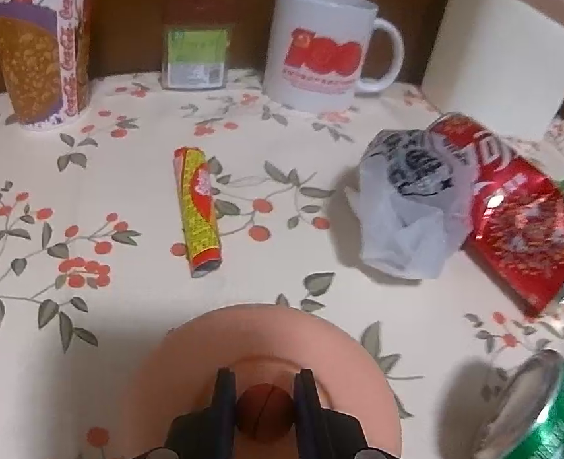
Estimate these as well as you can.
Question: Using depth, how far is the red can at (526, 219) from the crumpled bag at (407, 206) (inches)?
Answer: Around 3.5 inches.

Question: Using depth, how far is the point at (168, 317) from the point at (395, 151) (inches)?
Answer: Around 5.4 inches.

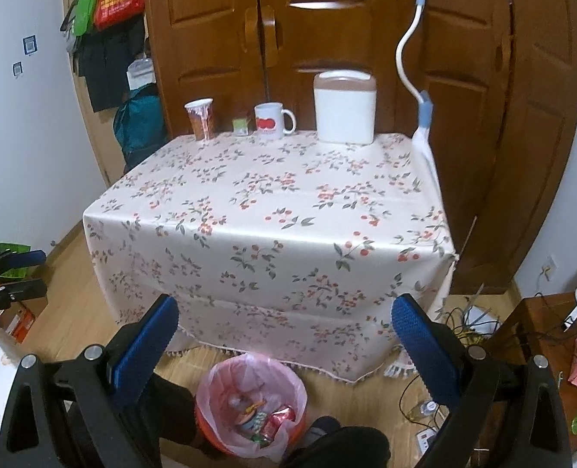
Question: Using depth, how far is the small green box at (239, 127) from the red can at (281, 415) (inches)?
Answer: Around 36.7 inches.

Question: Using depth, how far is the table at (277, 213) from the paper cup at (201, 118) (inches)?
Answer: Around 18.9 inches.

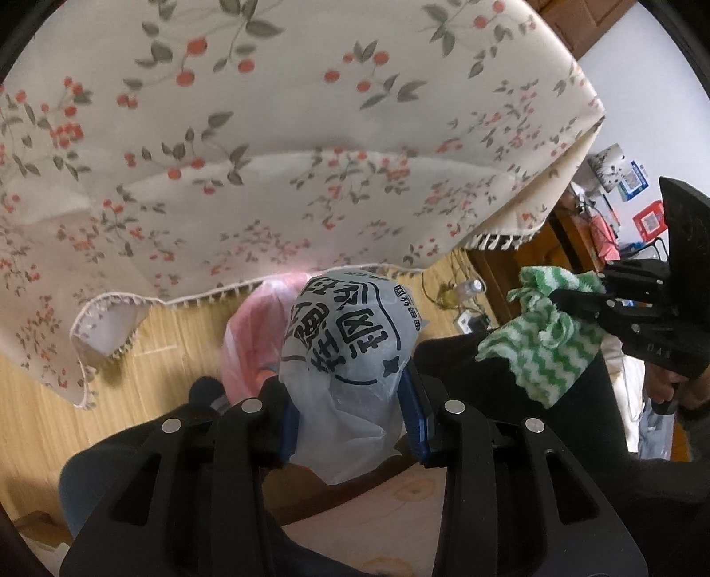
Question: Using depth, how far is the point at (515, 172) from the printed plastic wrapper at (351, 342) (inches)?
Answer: Around 14.6 inches.

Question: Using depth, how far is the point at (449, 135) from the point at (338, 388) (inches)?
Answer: Around 9.8 inches.

